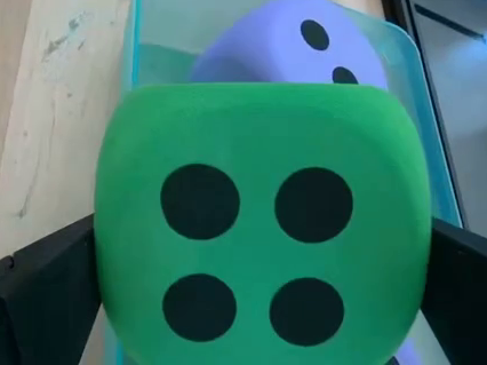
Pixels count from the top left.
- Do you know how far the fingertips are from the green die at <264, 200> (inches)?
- About 1.3 in
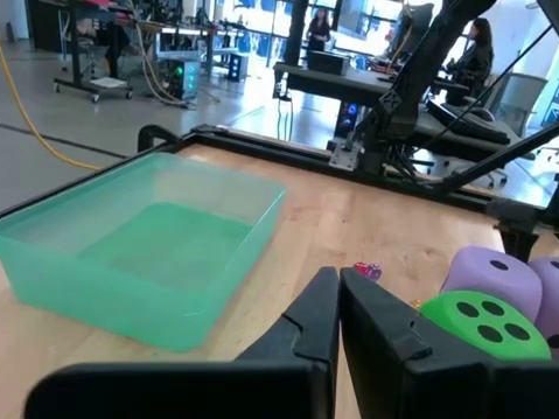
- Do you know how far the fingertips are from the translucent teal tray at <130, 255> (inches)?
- About 13.8 in
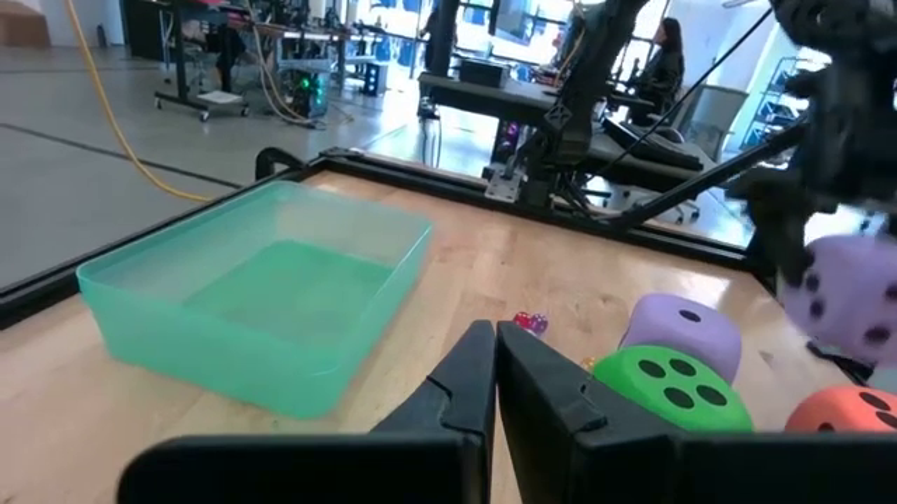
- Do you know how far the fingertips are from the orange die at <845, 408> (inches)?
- About 12.5 in
